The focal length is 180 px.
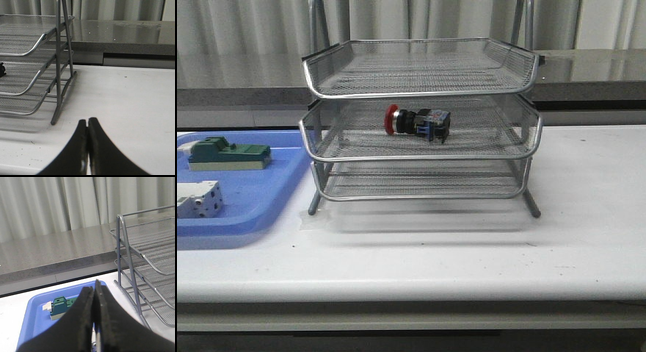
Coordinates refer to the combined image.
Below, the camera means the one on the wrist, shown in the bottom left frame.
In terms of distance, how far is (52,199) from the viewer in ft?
4.01

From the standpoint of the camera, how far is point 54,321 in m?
0.53

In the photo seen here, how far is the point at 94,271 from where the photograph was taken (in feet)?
2.48

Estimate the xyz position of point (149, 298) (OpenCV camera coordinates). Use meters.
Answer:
(0.184, 0.102, 0.532)

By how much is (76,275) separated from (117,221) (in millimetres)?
344

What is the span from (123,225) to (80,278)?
379 millimetres

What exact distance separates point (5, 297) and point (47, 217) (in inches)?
28.23

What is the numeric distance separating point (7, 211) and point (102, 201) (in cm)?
66.1

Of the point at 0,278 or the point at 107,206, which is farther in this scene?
the point at 107,206

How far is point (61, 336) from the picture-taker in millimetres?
66

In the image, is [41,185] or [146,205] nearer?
[41,185]

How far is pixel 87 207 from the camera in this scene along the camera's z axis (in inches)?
49.58

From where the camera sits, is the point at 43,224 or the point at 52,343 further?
the point at 43,224

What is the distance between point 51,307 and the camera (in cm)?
52.7

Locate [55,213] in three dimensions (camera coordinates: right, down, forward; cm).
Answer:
(-22.8, -36.0, 126.2)

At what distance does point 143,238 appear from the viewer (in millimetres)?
603

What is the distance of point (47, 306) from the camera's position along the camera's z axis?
1.752ft
